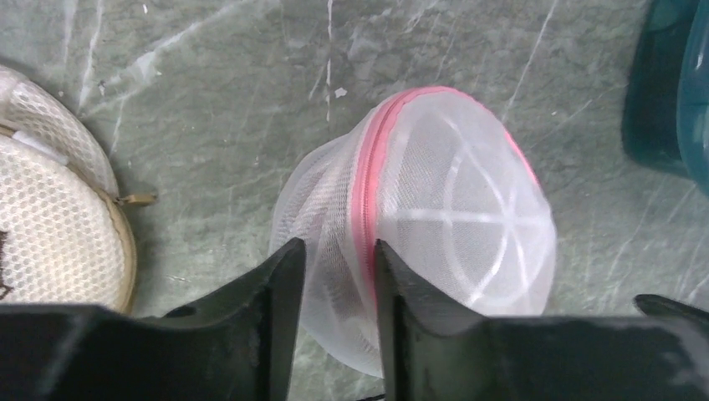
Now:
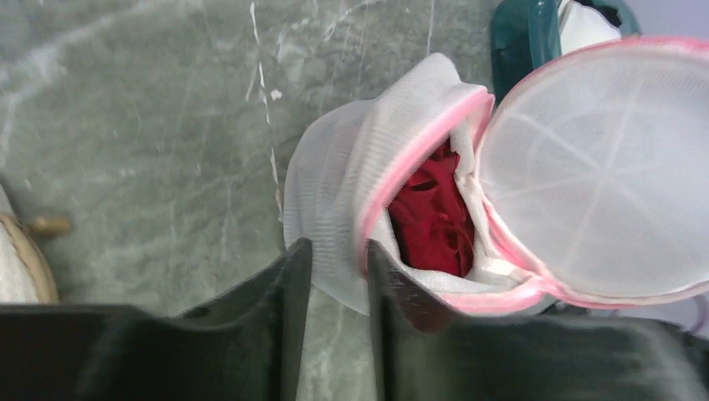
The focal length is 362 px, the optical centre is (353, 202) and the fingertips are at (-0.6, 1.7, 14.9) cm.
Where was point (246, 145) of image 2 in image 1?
[302, 141]
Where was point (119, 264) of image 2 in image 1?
[186, 230]
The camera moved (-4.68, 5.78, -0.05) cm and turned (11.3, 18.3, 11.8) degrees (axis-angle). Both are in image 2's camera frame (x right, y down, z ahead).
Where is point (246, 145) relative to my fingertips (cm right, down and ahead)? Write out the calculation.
Same point in image 1: (302, 141)
Lens distortion: small
Without the rotation = (302, 141) rotated by (-11.3, -18.3, -11.8) degrees = (170, 236)
Parallax in y = 236 - 145 = 91 px
Pixels from centre = 236 - 202 = 34 px
Depth = (focal length × move down - pixels from centre × move ahead) / parallax = (362 × 5.78 - 34 × (-0.05)) / 91 = (2092.36 - (-1.7)) / 91 = 2094.06 / 91 = 23.0 cm
Right of the camera = (x - centre x) × depth / focal length = (246 - 353) × 23.0 / 362 = -6.8 cm
Down from the camera = (y - centre y) × depth / focal length = (145 - 202) × 23.0 / 362 = -3.6 cm
Offset = (right, down, depth) - fingertips = (-6.8, -3.6, 23.0) - (-0.6, 1.7, 14.9) = (-6.2, -5.3, 8.1) cm
Between the fingers? no
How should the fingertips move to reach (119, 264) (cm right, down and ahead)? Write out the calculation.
Same point in image 1: (186, 230)
Lens distortion: small
Without the rotation = (186, 230) rotated by (-11.3, -18.3, -11.8) degrees = (22, 380)
Parallax in y = 380 - 264 = 116 px
Pixels from centre = 380 - 202 = 178 px
Depth = (focal length × move down - pixels from centre × move ahead) / parallax = (362 × 5.78 - 178 × (-0.05)) / 116 = (2092.36 - (-8.9)) / 116 = 2101.26 / 116 = 18.1 cm
Right of the camera ≈ -11.9 cm
Down from the camera ≈ 3.1 cm
Offset = (right, down, depth) - fingertips = (-11.9, 3.1, 18.1) - (-0.6, 1.7, 14.9) = (-11.3, 1.4, 3.2) cm
Between the fingers? no
